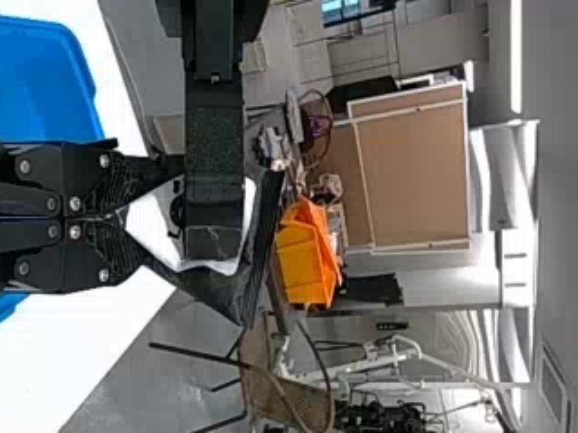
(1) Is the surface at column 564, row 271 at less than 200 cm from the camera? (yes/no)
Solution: no
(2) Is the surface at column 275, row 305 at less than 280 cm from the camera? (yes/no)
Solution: yes
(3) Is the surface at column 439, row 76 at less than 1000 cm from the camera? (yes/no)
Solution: yes
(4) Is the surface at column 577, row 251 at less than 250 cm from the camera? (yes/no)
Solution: no
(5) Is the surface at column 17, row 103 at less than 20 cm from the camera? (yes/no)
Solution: no
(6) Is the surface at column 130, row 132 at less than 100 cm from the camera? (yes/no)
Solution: yes
